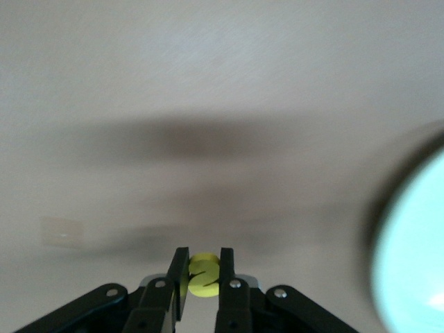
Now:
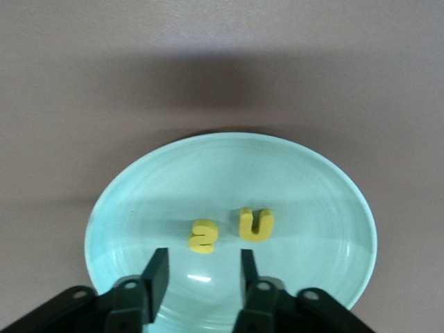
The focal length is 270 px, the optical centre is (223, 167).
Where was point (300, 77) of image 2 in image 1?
out of view
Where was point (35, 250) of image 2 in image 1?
[285, 260]
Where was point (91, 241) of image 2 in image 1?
[393, 232]
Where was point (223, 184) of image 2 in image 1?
out of view
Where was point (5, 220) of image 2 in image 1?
[265, 228]
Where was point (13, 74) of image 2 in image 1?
[321, 73]
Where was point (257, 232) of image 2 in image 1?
out of view
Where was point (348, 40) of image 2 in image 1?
out of view
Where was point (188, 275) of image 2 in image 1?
out of view
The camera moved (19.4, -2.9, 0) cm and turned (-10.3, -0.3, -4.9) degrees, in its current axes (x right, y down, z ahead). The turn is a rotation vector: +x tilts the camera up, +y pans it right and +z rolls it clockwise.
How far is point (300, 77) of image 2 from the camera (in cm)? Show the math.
Same point in image 1: out of view, so can't triangulate
Depth by eye ≈ 15.7 cm
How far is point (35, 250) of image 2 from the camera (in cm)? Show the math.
Same point in image 1: (285, 260)
Lens distortion: small
Without the rotation = (285, 260) rotated by (10.3, 0.3, 4.9) degrees = (278, 213)
Disparity in x = 278 − 35 = 243 px
Pixels from centre = 278 − 223 = 55 px
Depth = (focal length × move right − pixels from centre × move ahead) ÷ disparity = (270 × 19.4 − 55 × 0) ÷ 243 = (5238 − 0) ÷ 243 = 5238 ÷ 243 = 21.6 cm
